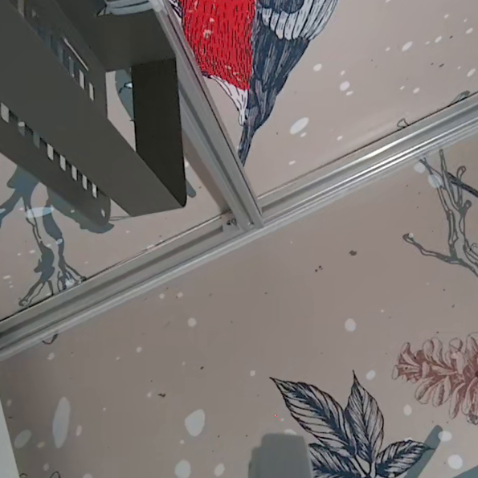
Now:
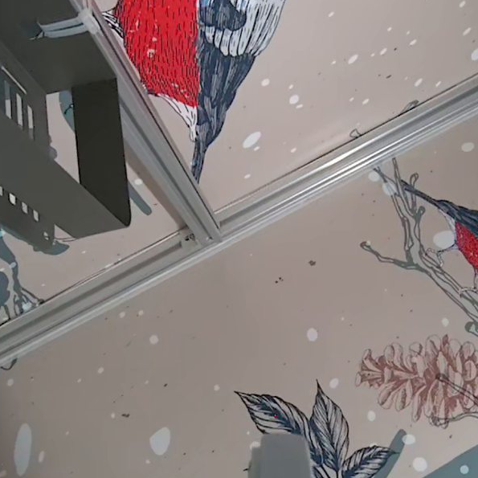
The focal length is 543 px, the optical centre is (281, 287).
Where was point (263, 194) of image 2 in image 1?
[306, 181]
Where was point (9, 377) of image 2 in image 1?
[50, 351]
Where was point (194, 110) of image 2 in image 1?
[244, 93]
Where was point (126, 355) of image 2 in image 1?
[164, 336]
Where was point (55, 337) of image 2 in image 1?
[95, 314]
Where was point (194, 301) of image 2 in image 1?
[233, 286]
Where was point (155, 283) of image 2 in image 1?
[195, 266]
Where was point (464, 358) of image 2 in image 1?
out of view
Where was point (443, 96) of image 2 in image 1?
out of view
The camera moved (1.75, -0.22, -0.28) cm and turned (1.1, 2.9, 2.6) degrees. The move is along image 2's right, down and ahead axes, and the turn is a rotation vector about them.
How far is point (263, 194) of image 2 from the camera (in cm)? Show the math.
Match in image 1: (306, 181)
Lens distortion: small, but non-square pixels can throw off triangulation
Depth ≈ 79.5 cm
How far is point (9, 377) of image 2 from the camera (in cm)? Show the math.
Match in image 1: (50, 351)
Lens distortion: small, but non-square pixels can throw off triangulation
Depth ≈ 80.4 cm
